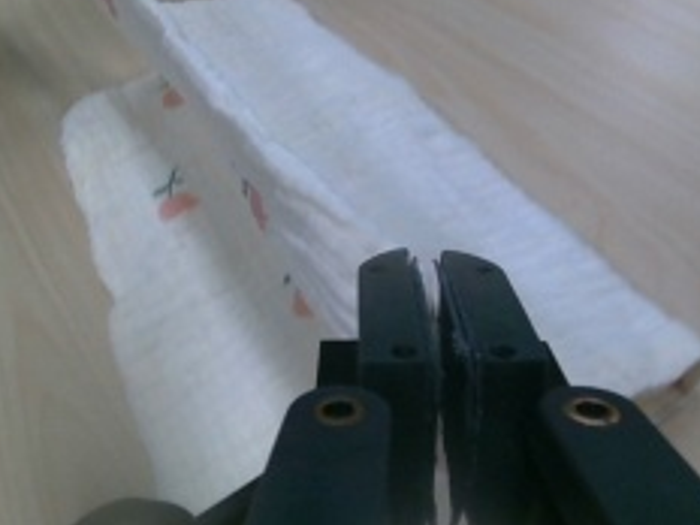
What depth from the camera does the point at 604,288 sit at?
20.2 centimetres

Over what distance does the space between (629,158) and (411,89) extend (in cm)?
9.7

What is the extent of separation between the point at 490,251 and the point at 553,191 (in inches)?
1.43

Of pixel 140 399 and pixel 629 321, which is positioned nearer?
pixel 629 321

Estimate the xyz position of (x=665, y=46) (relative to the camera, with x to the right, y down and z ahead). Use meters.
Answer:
(0.132, -0.090, 0.270)

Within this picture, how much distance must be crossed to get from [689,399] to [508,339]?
0.124m

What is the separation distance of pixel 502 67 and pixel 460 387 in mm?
230

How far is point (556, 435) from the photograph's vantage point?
6.6 centimetres

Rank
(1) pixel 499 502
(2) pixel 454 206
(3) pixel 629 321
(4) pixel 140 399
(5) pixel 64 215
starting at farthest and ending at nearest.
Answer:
(5) pixel 64 215 > (2) pixel 454 206 > (4) pixel 140 399 > (3) pixel 629 321 > (1) pixel 499 502

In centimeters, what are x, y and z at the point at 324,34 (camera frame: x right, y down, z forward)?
(-1.2, -11.1, 32.1)

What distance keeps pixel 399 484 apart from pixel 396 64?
252mm

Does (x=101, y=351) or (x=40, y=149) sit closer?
(x=101, y=351)

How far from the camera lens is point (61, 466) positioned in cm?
20.4

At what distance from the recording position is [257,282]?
229 mm

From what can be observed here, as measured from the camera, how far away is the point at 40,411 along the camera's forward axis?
21.8cm

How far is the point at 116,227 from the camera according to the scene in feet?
0.871

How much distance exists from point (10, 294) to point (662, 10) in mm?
298

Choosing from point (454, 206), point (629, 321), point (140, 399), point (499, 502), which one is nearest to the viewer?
point (499, 502)

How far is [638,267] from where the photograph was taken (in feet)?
0.676

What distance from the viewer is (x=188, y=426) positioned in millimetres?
202

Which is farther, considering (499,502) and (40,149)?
(40,149)

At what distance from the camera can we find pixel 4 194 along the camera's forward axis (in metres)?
0.298

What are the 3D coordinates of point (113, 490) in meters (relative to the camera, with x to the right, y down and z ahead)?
(-0.070, 0.067, 0.195)
